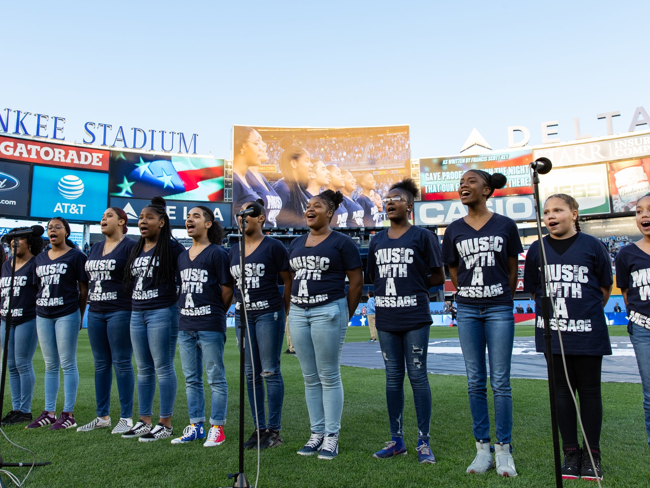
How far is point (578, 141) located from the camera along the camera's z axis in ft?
133

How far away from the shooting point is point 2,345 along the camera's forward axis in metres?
6.07

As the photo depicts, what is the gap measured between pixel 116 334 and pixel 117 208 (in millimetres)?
1308

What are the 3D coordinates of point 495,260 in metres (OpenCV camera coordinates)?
(1.27, 0.12, 3.92)

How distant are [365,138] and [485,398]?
125 ft

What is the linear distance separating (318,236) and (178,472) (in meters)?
2.12

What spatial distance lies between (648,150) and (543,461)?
137 feet

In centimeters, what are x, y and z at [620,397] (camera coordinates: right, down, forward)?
(341, 177, 606)

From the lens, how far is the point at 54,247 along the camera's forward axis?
5.84m

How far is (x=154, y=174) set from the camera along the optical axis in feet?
122

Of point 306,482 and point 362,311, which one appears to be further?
point 362,311

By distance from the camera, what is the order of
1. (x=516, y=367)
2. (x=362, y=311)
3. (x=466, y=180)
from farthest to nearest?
(x=362, y=311) > (x=516, y=367) > (x=466, y=180)

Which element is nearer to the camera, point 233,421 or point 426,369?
point 426,369

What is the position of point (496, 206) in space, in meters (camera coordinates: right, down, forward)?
(13.13, -2.90, 39.90)

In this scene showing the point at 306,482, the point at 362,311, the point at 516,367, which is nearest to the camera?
the point at 306,482

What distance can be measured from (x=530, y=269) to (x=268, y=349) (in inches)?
88.8

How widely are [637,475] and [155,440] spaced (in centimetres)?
373

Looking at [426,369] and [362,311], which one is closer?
[426,369]

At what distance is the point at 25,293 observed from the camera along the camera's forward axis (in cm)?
603

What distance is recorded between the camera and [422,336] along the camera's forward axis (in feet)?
13.6

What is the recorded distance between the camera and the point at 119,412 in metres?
6.04

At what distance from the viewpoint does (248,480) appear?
3.56 metres

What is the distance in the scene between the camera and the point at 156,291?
493 cm
